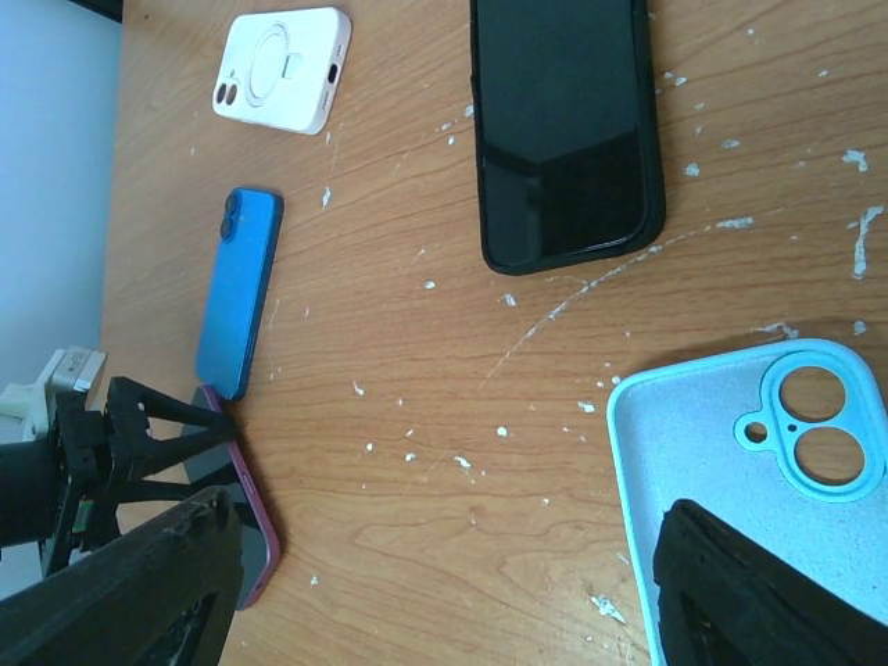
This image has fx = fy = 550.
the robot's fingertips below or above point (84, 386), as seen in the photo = below
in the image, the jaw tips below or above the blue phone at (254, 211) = below
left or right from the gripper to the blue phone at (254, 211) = left
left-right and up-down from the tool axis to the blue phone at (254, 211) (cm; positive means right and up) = -13.6, -2.7
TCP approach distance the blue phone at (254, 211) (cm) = 29.7
